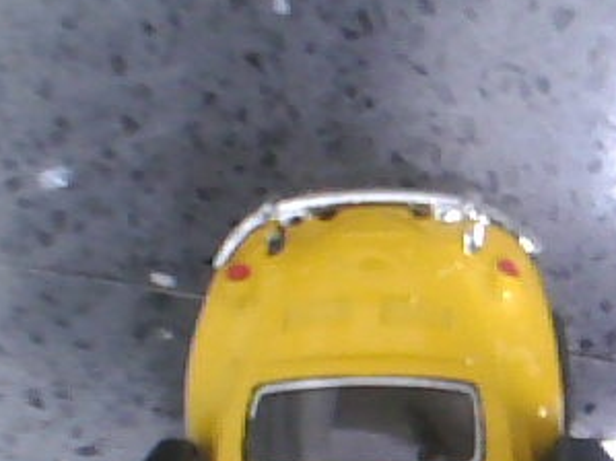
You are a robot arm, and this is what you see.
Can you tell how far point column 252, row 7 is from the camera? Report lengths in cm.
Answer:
13.2 cm.
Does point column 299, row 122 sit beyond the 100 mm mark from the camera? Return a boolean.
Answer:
True
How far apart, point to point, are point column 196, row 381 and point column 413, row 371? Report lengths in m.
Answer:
0.026 m.
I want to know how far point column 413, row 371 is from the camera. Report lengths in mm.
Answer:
105 mm.
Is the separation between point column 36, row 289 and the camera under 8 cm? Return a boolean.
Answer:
False
